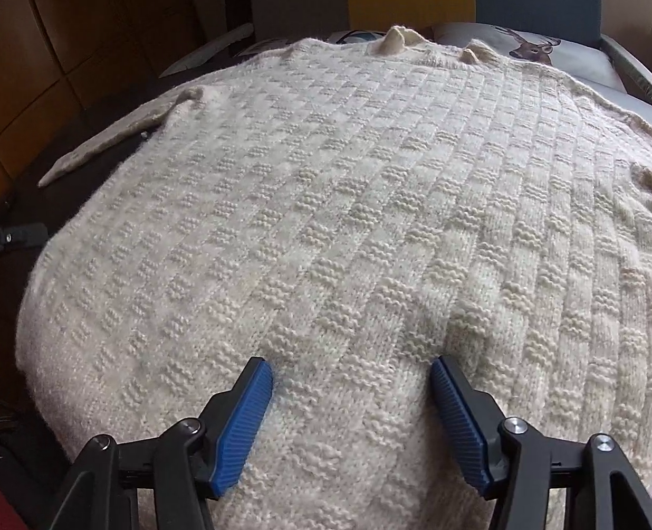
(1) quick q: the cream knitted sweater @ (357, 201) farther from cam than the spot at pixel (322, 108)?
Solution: No
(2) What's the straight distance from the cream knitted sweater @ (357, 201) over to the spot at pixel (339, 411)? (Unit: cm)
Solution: ~10.5 cm
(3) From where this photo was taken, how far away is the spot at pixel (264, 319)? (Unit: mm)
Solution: ~135 mm
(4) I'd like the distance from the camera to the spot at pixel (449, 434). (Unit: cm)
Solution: ~8.5 cm
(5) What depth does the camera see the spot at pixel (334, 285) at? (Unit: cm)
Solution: ~13.9 cm
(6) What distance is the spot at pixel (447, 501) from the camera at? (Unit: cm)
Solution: ~8.0 cm
